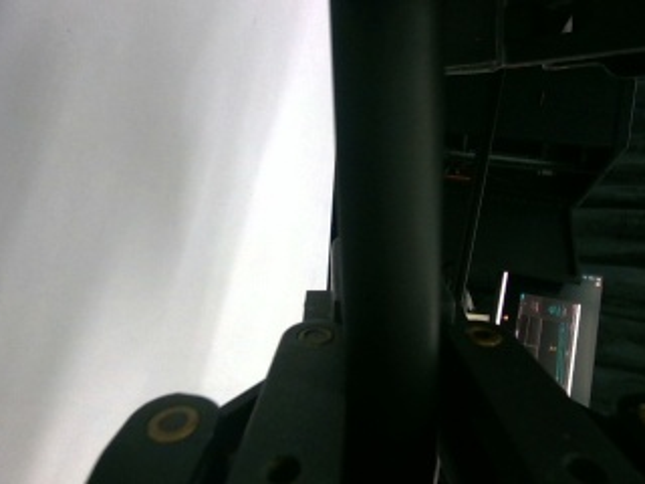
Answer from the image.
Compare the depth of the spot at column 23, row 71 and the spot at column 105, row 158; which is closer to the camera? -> the spot at column 23, row 71
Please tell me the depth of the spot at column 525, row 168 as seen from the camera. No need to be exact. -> 175 centimeters
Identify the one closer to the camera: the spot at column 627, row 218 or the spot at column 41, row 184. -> the spot at column 41, row 184
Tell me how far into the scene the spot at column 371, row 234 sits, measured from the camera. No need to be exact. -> 6 centimeters
